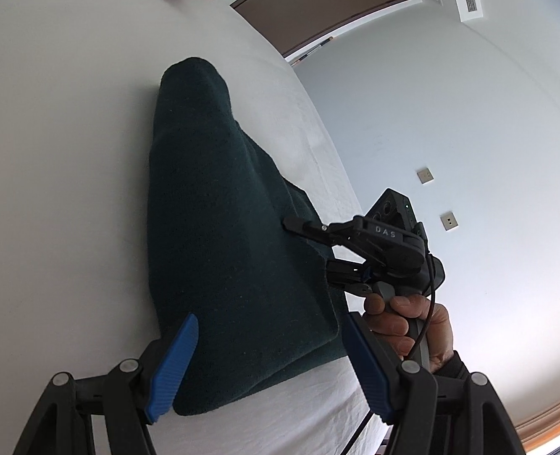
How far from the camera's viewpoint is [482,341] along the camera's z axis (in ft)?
3.396

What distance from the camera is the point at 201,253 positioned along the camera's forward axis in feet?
0.465

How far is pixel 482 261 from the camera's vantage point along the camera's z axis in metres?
1.134

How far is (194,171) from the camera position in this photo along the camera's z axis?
0.157 meters

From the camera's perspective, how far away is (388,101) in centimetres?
169.7

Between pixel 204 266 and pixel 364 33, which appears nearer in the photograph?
pixel 204 266

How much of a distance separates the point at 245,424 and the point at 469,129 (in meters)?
1.895

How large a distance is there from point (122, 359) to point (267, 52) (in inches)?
41.93

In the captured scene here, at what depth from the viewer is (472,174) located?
1244 mm

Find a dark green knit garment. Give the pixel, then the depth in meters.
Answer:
(222, 224), 0.154 meters

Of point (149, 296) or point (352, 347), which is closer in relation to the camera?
point (352, 347)

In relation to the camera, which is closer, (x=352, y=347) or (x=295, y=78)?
(x=352, y=347)

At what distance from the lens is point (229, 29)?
0.587m

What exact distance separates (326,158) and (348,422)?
64.9 cm

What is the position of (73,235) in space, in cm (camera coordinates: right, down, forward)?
(-11.4, 0.2, 11.0)

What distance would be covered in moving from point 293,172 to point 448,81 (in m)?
1.885

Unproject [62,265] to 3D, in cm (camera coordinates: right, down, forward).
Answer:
(-11.3, 1.8, 9.9)

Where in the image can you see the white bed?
(38, 174)

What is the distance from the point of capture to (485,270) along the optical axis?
1112mm
